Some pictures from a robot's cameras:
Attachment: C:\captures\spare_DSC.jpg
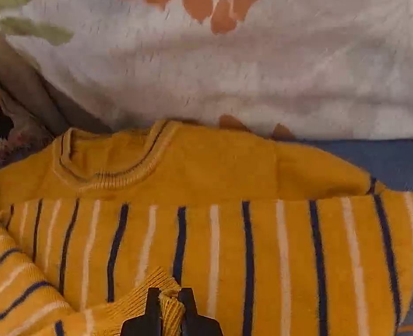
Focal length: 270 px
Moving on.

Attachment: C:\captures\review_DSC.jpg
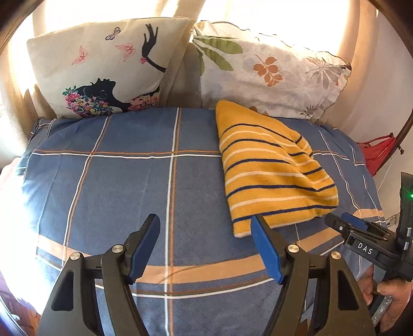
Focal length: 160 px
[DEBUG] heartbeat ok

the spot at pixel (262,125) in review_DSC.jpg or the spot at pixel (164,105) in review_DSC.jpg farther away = spot at pixel (164,105) in review_DSC.jpg
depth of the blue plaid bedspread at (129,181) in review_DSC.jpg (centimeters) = 25.3
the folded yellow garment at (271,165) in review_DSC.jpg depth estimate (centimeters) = 23.1
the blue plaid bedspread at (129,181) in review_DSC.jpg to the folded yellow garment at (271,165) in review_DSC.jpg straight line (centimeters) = 23.6
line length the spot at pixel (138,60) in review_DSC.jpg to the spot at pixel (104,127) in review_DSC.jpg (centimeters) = 17.9
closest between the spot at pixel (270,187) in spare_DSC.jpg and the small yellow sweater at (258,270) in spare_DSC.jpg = small yellow sweater at (258,270) in spare_DSC.jpg
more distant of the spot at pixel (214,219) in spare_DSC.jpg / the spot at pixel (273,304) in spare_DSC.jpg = spot at pixel (214,219) in spare_DSC.jpg
